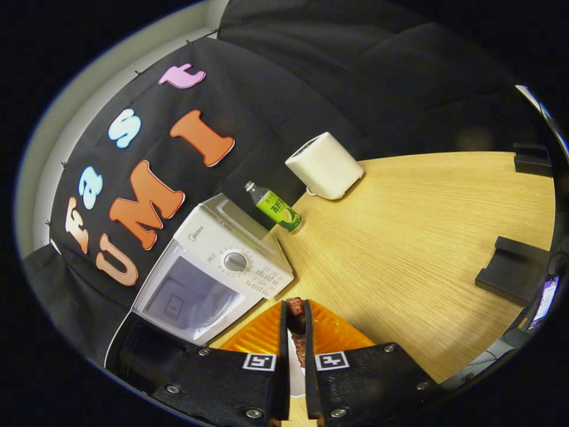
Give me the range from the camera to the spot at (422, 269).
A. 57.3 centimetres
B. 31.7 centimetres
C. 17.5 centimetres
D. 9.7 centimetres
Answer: C. 17.5 centimetres
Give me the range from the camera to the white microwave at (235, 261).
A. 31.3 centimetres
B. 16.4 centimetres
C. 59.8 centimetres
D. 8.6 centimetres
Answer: A. 31.3 centimetres
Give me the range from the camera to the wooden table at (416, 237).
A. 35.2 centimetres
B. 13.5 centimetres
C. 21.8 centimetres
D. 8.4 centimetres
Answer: C. 21.8 centimetres
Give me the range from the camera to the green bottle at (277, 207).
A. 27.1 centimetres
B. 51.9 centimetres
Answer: B. 51.9 centimetres
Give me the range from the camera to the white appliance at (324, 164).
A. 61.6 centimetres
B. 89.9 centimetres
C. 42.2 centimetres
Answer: C. 42.2 centimetres
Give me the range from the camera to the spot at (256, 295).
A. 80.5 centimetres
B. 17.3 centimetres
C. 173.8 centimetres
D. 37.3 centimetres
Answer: D. 37.3 centimetres
